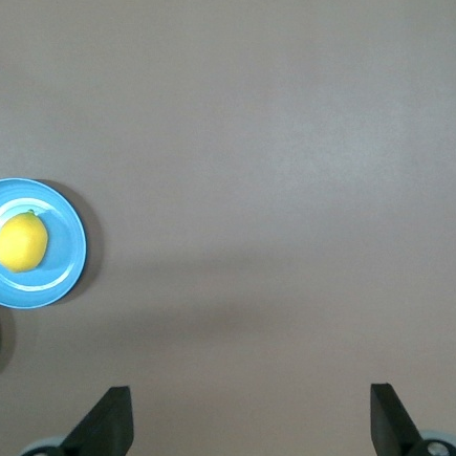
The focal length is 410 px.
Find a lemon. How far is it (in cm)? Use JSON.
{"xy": [21, 242], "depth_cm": 56.3}
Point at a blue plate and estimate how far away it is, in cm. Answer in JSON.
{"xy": [62, 264], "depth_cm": 62.1}
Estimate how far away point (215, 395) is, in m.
0.655
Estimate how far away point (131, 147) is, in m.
0.609
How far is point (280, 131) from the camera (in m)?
0.606
